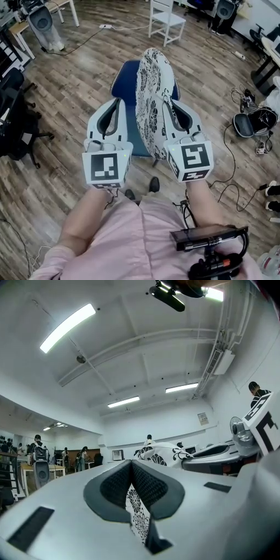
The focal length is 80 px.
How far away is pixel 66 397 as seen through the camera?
78.84 inches

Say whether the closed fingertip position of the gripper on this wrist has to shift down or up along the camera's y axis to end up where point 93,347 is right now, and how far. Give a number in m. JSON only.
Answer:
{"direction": "up", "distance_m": 1.776}

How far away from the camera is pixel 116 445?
3.64 metres

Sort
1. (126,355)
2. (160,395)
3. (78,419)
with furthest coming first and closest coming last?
1. (160,395)
2. (78,419)
3. (126,355)

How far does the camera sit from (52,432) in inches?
168.61

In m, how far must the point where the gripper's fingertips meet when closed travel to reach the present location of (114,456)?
3.66

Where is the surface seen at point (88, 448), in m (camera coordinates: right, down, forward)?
(-2.752, 1.554, 3.789)

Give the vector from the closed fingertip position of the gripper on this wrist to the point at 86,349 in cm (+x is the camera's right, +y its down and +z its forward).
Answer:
(-119.7, -174.7, 122.5)

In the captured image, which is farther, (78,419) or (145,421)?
(145,421)

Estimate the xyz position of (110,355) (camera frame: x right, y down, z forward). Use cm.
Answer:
(-68.5, -162.4, 166.1)

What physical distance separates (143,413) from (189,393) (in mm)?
2248

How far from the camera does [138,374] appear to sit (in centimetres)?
241.8

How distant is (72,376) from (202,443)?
5.26 metres

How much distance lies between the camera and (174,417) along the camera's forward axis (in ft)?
11.68

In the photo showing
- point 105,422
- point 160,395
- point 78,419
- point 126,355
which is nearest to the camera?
point 126,355

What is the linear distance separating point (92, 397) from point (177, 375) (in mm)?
3340

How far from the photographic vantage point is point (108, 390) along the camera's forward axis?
9.157 ft

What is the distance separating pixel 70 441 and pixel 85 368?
4.70m

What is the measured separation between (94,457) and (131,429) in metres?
2.25

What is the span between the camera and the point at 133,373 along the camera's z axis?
7.742 ft

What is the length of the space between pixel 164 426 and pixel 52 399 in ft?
13.44

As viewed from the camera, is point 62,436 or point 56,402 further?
point 62,436

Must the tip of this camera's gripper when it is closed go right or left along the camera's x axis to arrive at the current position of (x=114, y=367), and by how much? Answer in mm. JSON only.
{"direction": "left", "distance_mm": 672}

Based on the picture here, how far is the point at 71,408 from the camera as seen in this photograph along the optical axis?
2171 millimetres

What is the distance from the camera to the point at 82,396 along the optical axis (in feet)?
8.89

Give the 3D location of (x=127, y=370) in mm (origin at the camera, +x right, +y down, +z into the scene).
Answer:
(-351, -1480, 2209)

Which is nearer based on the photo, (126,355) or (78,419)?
(126,355)
